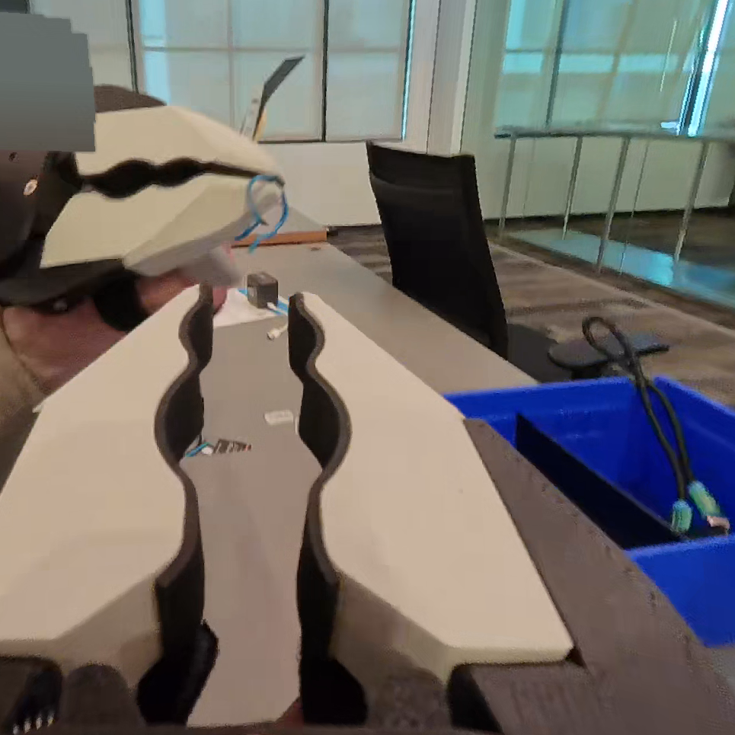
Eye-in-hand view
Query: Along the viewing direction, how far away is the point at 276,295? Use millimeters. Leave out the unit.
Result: 1250
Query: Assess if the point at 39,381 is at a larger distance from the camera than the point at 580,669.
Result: yep
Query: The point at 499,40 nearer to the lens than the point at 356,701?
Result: nope
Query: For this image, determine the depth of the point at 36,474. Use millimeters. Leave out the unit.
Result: 76
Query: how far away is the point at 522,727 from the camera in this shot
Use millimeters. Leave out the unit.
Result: 61
